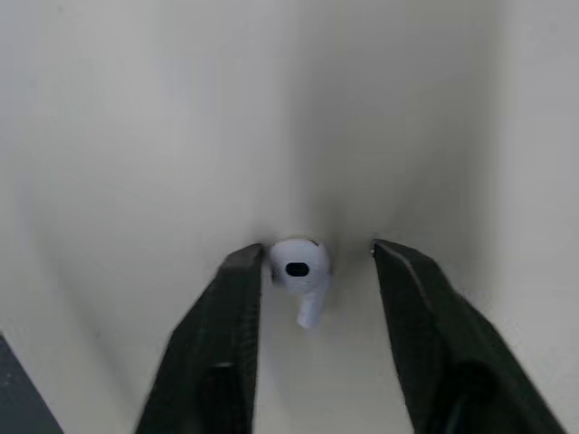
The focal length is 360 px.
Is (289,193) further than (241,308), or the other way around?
(289,193)

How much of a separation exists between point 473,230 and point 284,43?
0.07 meters

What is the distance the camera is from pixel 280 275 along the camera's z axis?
3.86 inches

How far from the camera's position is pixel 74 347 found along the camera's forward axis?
0.12m

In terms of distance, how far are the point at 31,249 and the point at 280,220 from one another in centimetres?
7.4

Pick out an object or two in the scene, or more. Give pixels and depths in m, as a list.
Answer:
- loose white earbud (298, 272): 0.098 m

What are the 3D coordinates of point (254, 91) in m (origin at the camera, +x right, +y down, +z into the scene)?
(-0.008, -0.030, 0.083)

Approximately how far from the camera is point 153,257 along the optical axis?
0.10 meters

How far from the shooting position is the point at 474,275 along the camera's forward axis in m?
0.10

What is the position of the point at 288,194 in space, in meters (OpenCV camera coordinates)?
(0.000, -0.006, 0.094)

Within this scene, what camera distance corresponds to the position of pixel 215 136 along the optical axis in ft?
0.29

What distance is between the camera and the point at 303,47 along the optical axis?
0.258 feet

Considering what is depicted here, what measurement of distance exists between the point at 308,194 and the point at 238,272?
0.097 ft

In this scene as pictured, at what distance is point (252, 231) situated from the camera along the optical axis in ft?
0.32

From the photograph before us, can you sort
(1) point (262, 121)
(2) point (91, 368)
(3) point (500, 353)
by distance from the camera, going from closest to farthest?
(3) point (500, 353)
(1) point (262, 121)
(2) point (91, 368)

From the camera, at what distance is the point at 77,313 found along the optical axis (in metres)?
0.11

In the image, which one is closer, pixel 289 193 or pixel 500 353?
pixel 500 353

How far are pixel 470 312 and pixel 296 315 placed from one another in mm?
53
